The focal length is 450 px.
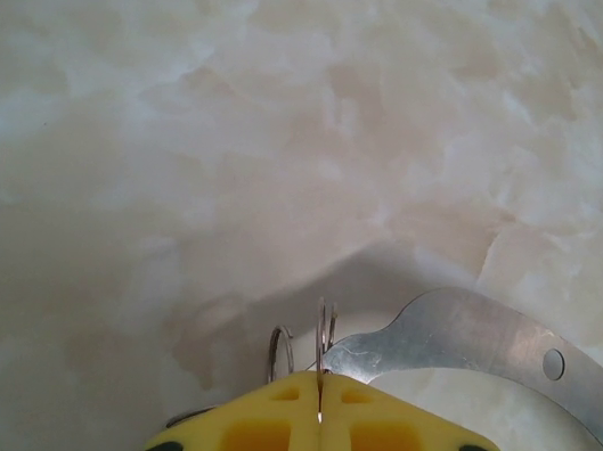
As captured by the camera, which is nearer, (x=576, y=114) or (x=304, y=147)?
(x=304, y=147)

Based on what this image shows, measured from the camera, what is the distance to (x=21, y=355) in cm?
10.3

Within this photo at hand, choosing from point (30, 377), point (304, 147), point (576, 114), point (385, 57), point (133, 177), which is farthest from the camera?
point (576, 114)

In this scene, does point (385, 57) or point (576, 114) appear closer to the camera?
point (385, 57)

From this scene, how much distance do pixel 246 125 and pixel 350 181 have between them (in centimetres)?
3.7

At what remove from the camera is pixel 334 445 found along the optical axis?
2.50 inches

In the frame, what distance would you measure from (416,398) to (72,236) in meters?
0.105

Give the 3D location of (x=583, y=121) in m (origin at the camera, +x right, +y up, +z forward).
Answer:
(0.127, 0.047, 0.198)

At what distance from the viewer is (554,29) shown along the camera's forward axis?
0.211 metres

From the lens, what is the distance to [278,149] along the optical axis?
5.54 inches

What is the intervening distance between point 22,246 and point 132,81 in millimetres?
55

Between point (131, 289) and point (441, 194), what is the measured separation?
106 millimetres

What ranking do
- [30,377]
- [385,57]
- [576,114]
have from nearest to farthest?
[30,377] → [385,57] → [576,114]

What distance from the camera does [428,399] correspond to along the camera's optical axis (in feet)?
0.434

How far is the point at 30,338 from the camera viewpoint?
0.341 feet

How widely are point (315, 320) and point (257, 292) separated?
19 mm

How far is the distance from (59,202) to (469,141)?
13.9 cm

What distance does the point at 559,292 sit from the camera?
0.534ft

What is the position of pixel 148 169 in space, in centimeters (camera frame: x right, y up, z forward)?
(-4.2, 1.6, 12.5)

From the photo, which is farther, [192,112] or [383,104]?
[383,104]

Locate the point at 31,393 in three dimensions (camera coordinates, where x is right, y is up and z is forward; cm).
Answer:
(-6.1, -3.8, 10.1)

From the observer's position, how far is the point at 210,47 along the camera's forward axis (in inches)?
5.65

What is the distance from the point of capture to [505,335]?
147mm
